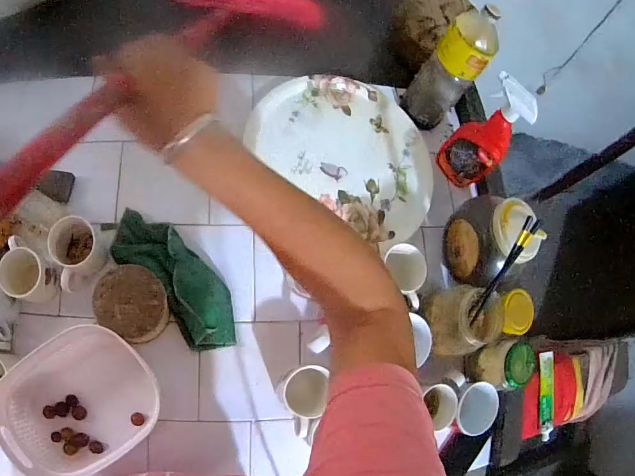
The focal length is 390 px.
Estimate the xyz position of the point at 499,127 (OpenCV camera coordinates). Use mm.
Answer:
(316, -175, 593)

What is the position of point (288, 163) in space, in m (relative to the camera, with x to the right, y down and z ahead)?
(-0.047, -0.124, 0.653)

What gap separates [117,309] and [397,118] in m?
0.597

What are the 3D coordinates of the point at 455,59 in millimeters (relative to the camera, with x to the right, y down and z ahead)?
(243, -282, 572)

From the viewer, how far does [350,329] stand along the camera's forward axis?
30.1 cm

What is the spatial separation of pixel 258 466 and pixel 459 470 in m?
0.381

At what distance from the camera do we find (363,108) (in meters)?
0.726

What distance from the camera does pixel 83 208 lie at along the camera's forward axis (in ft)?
1.745

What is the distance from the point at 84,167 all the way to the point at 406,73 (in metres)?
0.648

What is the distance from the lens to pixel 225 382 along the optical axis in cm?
53.2

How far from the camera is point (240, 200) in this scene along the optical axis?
0.306 m

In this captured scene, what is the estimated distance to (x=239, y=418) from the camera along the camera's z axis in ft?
1.707

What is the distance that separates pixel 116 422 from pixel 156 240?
28.0 cm

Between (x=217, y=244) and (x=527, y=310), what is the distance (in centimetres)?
50.9

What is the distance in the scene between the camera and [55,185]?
0.513 metres

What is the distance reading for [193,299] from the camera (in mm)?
527

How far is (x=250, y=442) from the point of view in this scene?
517 mm

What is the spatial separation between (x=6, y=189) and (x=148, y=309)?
351 mm
